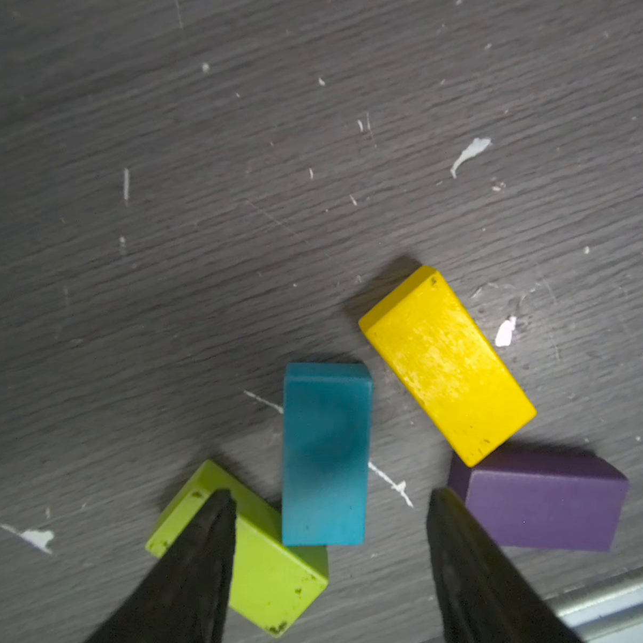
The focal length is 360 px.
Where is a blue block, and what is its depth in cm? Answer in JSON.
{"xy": [328, 391], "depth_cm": 11.5}
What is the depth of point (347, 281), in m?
0.124
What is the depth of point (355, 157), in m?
0.117
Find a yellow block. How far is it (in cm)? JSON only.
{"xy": [420, 329], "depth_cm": 11.3}
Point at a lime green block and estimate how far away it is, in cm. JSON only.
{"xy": [281, 577], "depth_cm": 12.7}
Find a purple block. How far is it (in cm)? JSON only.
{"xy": [546, 501], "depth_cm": 12.8}
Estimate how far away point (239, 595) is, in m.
0.128
